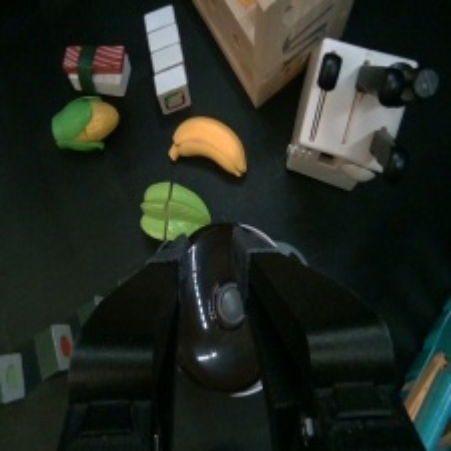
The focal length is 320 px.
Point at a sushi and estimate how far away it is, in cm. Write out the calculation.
Pixel: (95, 67)
Edges: (65, 70), (129, 70)
Size in the image = 129 - 65 = 64 px
Physical size ≈ 7.6 cm
Distance = focal length × physical size / size in the image = 320 × 7.6 / 64 = 38.0 cm
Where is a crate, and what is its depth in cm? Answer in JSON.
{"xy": [269, 13], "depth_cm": 26.3}
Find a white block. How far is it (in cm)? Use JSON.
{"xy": [165, 57], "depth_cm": 37.4}
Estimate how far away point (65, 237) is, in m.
0.380
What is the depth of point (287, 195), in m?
0.354
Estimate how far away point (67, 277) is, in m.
0.370
